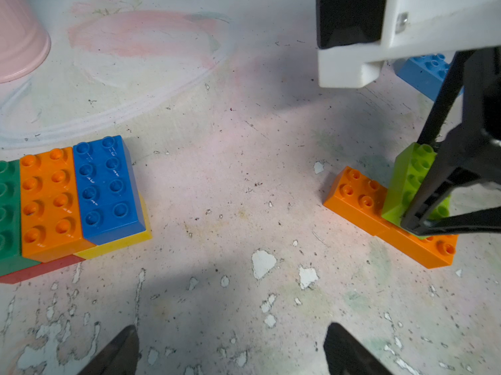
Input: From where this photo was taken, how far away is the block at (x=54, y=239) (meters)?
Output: Maybe 0.13 meters.
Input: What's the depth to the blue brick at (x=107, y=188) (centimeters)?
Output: Looks like 14 centimeters.
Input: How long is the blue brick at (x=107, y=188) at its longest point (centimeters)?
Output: I make the blue brick at (x=107, y=188) about 7 centimeters.
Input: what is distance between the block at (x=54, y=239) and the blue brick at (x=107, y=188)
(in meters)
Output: Roughly 0.04 meters in a straight line.
